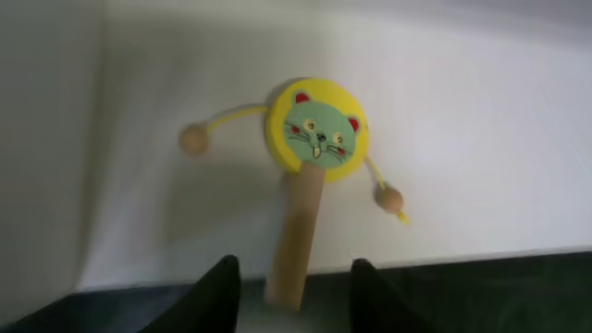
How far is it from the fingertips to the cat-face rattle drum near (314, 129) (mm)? 82 mm
